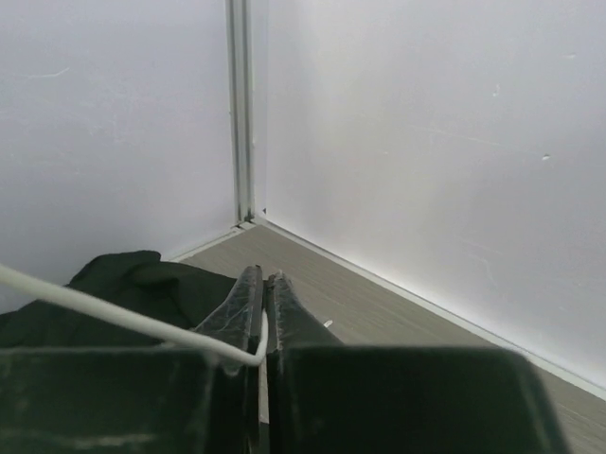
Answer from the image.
**The spot at pixel (409, 273): more than 0.8 metres from the lens or not? Answer in JSON.**
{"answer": false}

**0.88 metres: is the spot at pixel (407, 113) farther than that from the camera? Answer in JSON.**
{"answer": false}

**From this vantage point, how far off is the spot at pixel (306, 88) (m)? Round it. Answer in JSON.**
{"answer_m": 0.65}

**Along the viewing direction, how far away is the spot at pixel (128, 28) (m)? Round it. Answer in JSON.**
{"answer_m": 0.56}

**In this picture, how far from the camera is the spot at pixel (380, 145) (m)? Round it. Answer in JSON.**
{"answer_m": 0.60}

**How far from the spot at pixel (407, 113) is the spot at pixel (366, 69) (m)? Round it. Answer in JSON.**
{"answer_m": 0.09}

**Taking depth into account, what's the distance between the spot at pixel (409, 273) and the spot at pixel (128, 28) (m)? Round it. Answer in JSON.**
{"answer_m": 0.54}

